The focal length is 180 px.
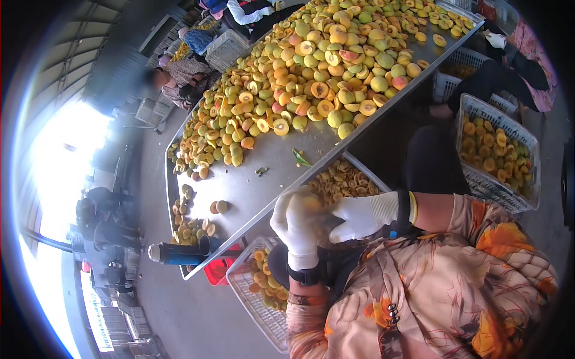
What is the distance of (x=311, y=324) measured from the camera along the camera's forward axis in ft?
0.931

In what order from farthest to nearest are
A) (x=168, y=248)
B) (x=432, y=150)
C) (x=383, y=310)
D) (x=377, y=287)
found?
(x=168, y=248) → (x=432, y=150) → (x=377, y=287) → (x=383, y=310)

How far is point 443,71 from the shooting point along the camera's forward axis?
0.671 meters

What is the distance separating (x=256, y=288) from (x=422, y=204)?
3.000 ft

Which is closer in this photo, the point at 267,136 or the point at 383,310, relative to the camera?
the point at 383,310

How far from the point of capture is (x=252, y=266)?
923mm

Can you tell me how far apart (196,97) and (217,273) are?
1369 mm

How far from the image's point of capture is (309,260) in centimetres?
31.7

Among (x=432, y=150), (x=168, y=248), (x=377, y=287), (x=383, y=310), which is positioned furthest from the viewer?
(x=168, y=248)

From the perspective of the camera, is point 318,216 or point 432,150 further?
point 432,150

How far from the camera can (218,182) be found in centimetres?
84.1

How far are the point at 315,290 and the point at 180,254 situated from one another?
2.014 ft

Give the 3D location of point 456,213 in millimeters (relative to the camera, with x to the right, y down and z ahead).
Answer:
(261, 46, 212)

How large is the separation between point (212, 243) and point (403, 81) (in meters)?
0.951

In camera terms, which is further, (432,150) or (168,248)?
(168,248)

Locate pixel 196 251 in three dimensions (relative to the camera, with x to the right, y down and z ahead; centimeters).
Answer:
(-44.3, 29.5, 69.9)

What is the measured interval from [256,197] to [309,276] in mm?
438

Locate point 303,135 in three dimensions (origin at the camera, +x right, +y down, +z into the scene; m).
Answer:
(0.028, -0.180, 0.655)

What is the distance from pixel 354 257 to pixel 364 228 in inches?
9.68

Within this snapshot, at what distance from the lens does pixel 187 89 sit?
1151mm

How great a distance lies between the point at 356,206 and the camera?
28.5cm

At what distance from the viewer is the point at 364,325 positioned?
0.607 ft

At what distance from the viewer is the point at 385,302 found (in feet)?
0.669
